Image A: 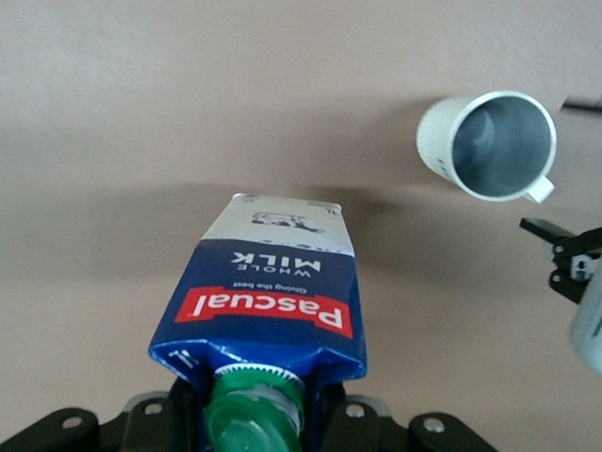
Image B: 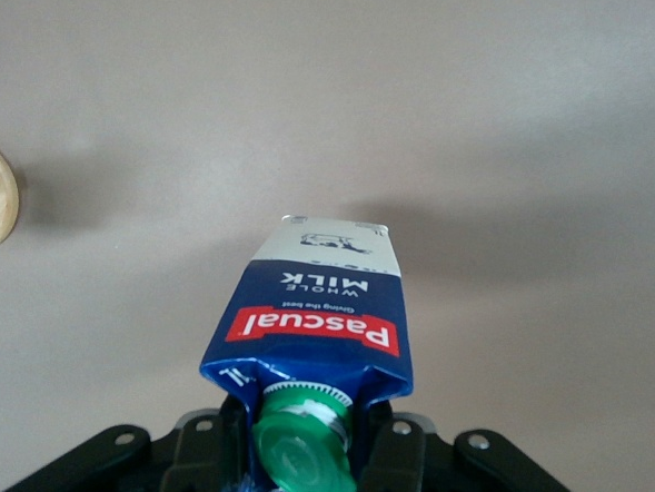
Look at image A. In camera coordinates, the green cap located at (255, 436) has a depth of 118 mm.
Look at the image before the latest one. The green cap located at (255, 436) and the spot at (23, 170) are 413 mm apart.
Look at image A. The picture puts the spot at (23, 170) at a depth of 421 mm.
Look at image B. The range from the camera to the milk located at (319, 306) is 150 mm.
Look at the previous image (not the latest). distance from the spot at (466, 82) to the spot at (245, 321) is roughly 361 mm
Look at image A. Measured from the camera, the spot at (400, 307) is 470 mm away.
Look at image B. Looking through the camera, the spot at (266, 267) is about 180 mm away.
